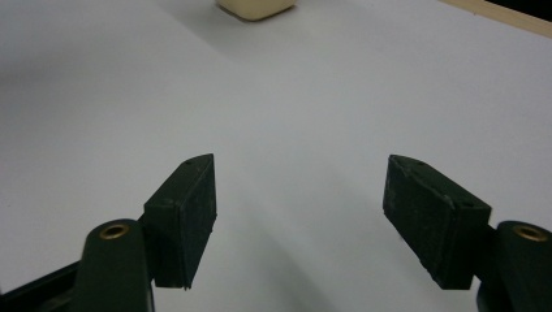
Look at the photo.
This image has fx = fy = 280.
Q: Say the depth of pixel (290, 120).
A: 8.2 inches
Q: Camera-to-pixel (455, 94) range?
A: 9.0 inches
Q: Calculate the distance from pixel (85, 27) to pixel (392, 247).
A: 14.0 inches
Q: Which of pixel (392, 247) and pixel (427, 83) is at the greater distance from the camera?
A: pixel (427, 83)
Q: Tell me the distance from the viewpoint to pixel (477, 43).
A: 10.9 inches
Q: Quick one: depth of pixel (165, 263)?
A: 2.8 inches
